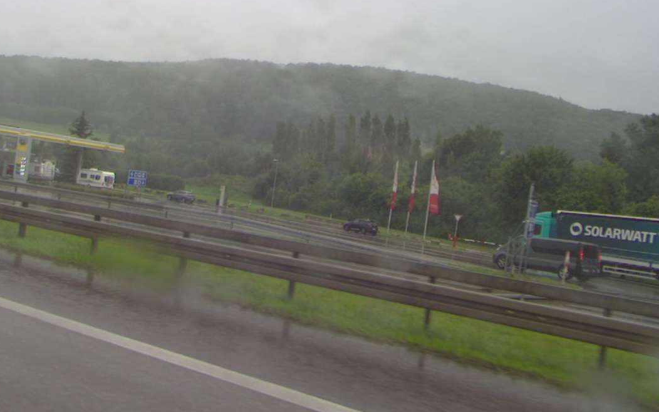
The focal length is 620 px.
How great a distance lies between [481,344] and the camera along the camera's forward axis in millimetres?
7811

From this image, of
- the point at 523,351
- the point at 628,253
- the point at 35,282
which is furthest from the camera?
the point at 628,253

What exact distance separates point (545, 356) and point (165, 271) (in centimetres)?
567

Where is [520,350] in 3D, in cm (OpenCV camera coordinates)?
(250, 185, 871)

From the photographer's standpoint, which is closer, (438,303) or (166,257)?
(438,303)

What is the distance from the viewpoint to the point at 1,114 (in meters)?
20.5

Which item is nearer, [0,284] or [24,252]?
[0,284]

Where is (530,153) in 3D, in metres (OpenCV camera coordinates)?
(25.54, -6.64, 84.19)

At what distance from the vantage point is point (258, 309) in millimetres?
8478

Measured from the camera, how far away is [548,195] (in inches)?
3156

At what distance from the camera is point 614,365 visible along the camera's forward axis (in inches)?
354

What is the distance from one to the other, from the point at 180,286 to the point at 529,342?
5.15 m

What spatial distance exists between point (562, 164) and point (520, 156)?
16.1ft

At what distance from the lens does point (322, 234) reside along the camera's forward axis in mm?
26573

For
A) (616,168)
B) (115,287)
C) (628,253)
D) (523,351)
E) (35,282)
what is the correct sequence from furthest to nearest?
(616,168)
(628,253)
(115,287)
(523,351)
(35,282)

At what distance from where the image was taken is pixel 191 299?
8.79 metres

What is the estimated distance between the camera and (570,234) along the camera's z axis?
4474 centimetres

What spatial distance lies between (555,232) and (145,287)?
139 ft

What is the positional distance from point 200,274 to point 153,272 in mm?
1633

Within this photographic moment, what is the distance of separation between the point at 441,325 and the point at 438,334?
6.39 ft

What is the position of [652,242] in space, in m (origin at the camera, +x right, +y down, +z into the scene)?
(18.96, 2.09, 39.98)

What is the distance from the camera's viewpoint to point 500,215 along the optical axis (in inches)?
3296

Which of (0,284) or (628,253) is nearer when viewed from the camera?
(0,284)
